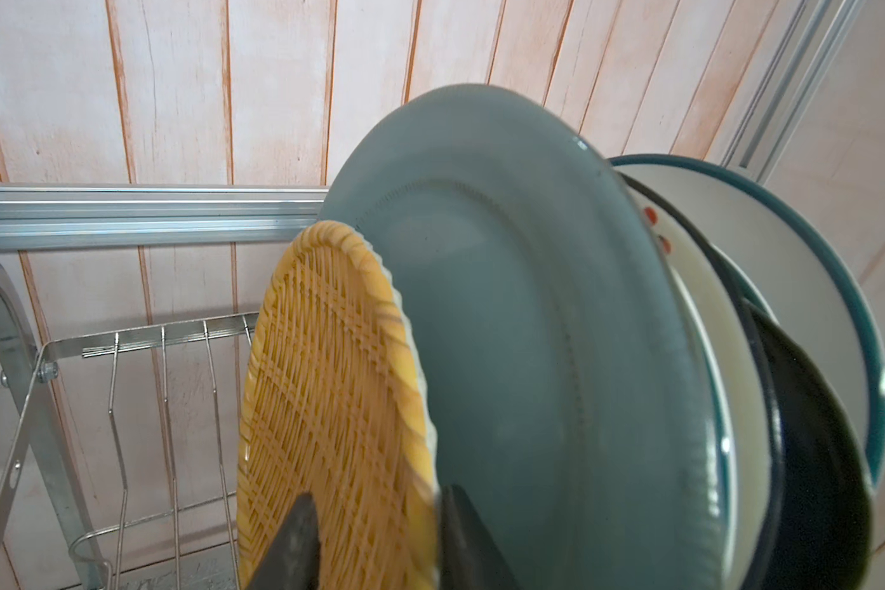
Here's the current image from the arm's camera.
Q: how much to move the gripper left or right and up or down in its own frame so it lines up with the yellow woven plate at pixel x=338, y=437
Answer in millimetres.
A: Left: 15 mm and down: 27 mm
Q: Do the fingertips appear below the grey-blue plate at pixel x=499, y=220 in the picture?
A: Yes
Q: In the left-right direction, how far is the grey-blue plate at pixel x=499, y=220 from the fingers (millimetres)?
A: Right: 35 mm
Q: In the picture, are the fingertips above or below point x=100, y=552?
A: Above
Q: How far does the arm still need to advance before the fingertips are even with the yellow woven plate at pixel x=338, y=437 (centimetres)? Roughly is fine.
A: Approx. 4 cm
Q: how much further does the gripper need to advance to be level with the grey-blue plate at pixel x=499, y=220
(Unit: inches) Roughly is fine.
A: Approx. 2 in
